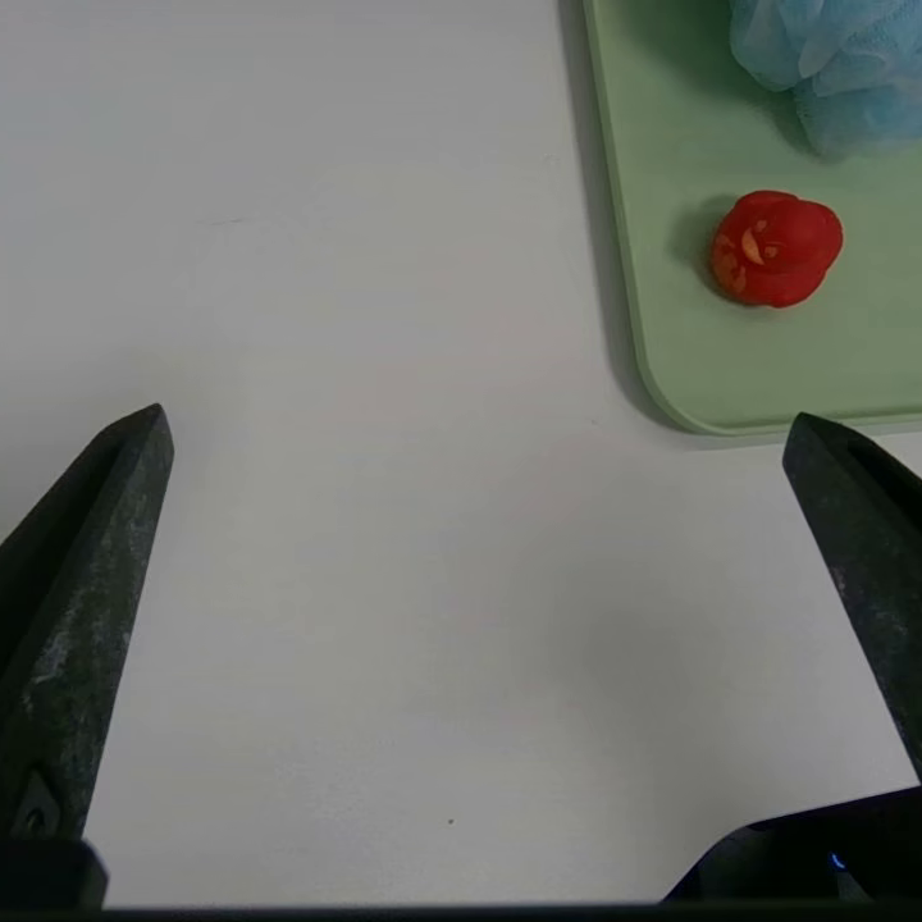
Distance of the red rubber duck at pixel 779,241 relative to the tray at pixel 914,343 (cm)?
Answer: Approximately 9.0 cm
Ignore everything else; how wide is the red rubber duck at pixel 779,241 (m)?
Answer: Approximately 0.045 m
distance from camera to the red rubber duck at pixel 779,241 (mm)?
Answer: Approximately 308 mm
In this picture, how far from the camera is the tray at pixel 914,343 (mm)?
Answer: Approximately 346 mm
